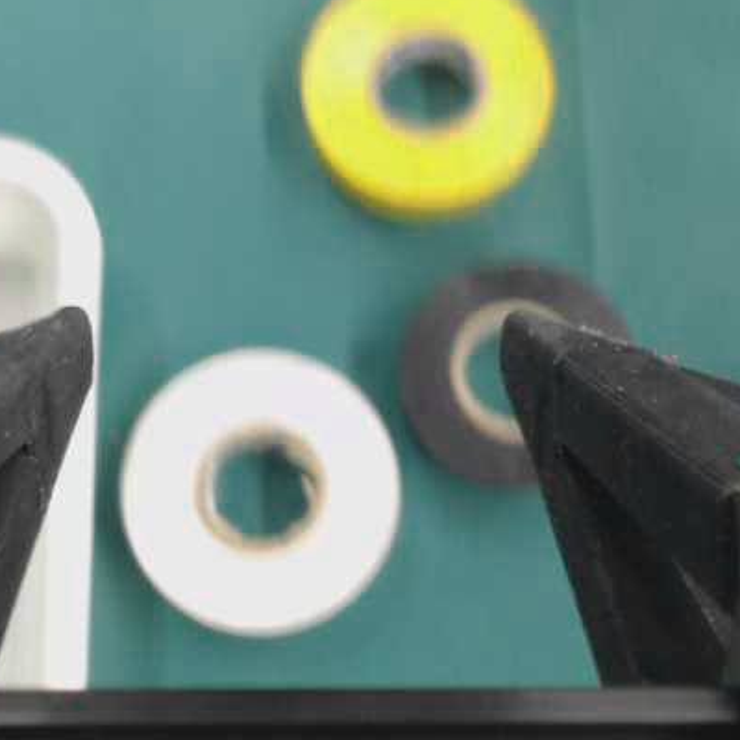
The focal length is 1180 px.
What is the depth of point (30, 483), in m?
0.142
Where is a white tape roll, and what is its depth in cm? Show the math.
Position in the image: (246, 587)
Opposite edges: (260, 350), (260, 635)
Apparent size = 635 - 350 = 285 px
Real size: about 8.0 cm
Distance = focal length * real size / apparent size = 1180 * 8.0 / 285 = 33.1 cm
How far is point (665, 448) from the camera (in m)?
0.111
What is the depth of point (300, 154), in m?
0.374
